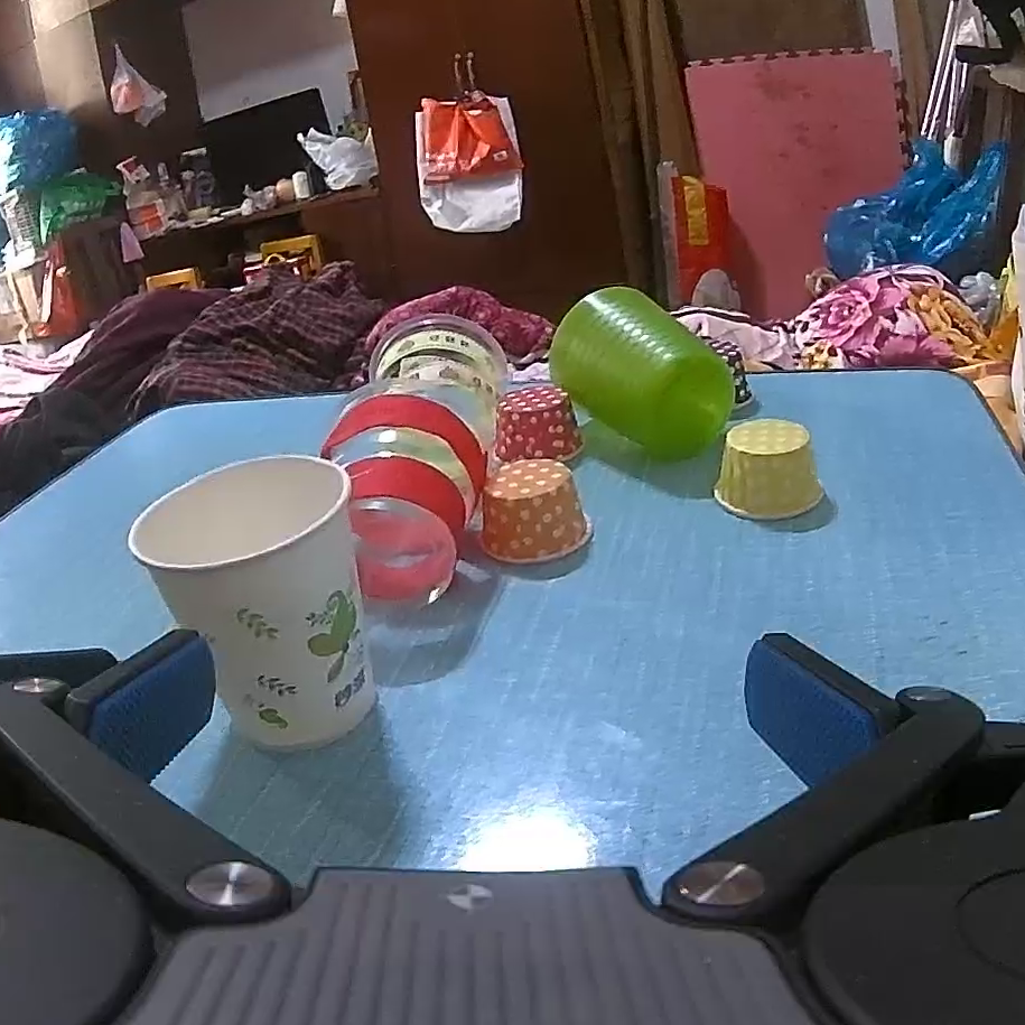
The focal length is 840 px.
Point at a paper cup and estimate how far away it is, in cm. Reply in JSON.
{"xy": [252, 560], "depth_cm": 21.7}
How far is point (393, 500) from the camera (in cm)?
29.9
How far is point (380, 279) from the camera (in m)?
2.615
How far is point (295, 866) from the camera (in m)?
0.208
